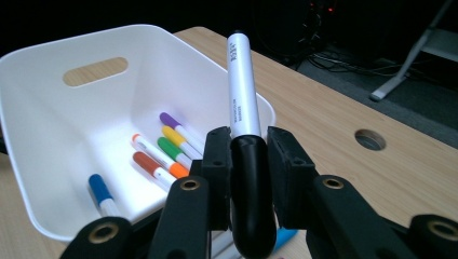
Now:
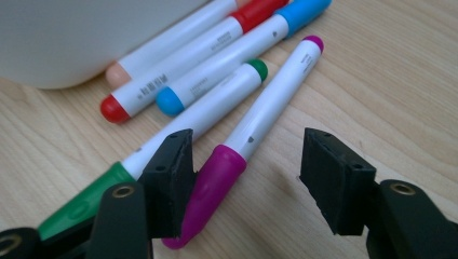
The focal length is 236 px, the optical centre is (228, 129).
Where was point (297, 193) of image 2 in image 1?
out of view
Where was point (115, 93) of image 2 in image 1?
out of view
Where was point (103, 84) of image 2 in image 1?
out of view
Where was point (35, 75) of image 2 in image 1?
out of view
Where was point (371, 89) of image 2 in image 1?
out of view
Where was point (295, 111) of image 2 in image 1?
out of view
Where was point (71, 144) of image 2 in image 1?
out of view
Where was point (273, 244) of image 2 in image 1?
out of view
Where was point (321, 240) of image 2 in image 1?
out of view
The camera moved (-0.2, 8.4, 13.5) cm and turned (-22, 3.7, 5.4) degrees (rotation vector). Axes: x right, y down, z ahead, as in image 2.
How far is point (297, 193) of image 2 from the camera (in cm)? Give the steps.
Match in image 1: out of view, so can't triangulate
Depth ≈ 11.6 cm
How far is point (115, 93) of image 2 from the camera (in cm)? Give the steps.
Match in image 1: out of view, so can't triangulate
Depth ≈ 11.5 cm
